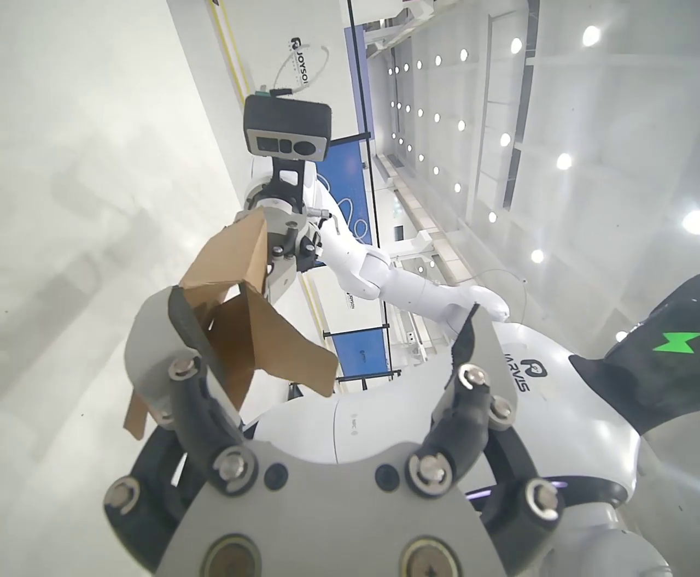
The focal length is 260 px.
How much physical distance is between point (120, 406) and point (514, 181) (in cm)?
587.8

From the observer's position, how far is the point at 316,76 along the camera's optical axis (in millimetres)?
2367

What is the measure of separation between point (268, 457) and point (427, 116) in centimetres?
783.7

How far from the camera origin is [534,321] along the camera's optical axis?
4528 mm

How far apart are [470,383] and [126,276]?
15.07 inches

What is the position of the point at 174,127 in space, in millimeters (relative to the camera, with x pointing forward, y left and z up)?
(443, 281, 293)

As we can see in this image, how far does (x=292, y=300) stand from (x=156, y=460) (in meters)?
3.164

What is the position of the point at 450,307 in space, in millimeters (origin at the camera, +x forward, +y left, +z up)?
(597, -267, -34)

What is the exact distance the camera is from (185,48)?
1606mm

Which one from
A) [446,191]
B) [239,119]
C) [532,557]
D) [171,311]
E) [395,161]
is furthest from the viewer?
[395,161]

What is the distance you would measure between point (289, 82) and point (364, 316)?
10.714 feet

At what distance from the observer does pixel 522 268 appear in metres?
4.685

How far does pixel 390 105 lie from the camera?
6738 mm

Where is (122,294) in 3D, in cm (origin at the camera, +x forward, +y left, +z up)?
(30.4, 25.5, -0.1)

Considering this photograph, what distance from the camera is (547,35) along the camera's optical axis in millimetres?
3235

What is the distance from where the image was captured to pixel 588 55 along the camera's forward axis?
2.871m

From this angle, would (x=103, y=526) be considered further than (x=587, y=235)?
No

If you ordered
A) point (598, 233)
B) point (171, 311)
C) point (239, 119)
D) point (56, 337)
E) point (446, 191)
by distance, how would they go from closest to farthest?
point (171, 311), point (56, 337), point (239, 119), point (598, 233), point (446, 191)

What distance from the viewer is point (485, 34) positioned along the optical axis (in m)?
4.078

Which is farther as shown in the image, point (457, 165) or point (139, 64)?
point (457, 165)

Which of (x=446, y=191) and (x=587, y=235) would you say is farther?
(x=446, y=191)

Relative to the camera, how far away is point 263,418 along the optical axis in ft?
1.912

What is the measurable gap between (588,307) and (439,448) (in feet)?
17.202
